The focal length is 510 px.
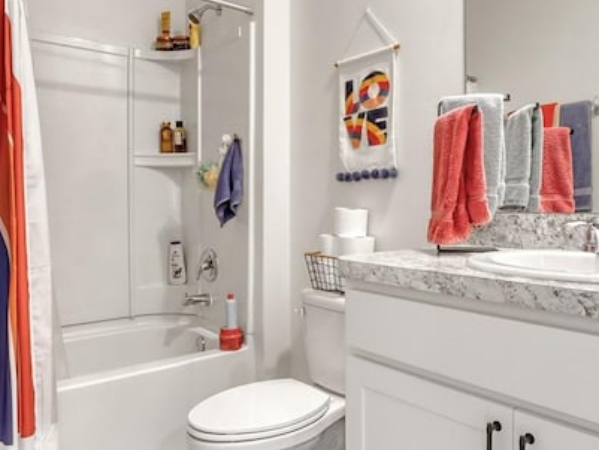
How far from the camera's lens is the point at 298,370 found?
2.41m

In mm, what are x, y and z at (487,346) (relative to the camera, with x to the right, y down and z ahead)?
(352, 224, 949)

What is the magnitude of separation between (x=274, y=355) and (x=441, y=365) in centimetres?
147

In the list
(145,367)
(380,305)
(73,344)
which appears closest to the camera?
(380,305)

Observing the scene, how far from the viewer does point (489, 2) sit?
1505 mm

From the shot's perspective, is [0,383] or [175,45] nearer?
[0,383]

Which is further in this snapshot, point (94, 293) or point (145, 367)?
point (94, 293)

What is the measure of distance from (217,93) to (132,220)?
2.79 ft

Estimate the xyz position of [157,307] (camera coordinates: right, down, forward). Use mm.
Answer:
(-786, 453, 2995)

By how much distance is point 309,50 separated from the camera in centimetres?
227

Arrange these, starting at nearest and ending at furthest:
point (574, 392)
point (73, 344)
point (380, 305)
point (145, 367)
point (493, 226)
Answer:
point (574, 392), point (380, 305), point (493, 226), point (145, 367), point (73, 344)

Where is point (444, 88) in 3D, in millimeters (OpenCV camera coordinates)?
(486, -455, 1660)

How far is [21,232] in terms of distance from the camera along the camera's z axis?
164 centimetres

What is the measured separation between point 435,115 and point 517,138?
33cm

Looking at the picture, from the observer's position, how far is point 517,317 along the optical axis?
3.00ft

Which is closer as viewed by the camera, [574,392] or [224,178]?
[574,392]

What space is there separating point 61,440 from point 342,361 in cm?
102

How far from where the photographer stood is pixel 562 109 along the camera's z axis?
1.36 metres

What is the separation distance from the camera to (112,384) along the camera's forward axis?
2006mm

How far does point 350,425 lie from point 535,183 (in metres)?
0.83

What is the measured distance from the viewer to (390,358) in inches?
45.6

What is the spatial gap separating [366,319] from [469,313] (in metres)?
0.29

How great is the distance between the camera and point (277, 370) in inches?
95.7
